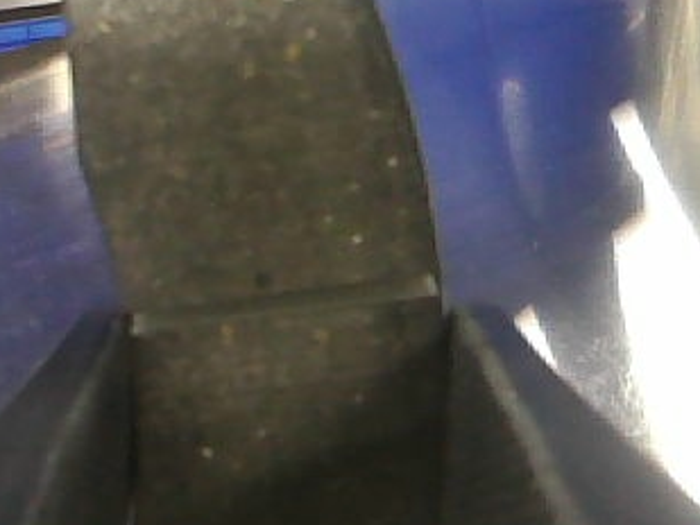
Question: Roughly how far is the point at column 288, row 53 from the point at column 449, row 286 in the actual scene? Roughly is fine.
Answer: 35 cm

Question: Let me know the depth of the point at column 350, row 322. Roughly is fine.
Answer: 11 cm

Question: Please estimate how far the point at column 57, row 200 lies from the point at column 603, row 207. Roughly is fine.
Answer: 24 cm

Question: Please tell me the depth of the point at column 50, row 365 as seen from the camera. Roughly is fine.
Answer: 11 cm

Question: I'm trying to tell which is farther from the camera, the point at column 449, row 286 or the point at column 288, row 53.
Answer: The point at column 449, row 286

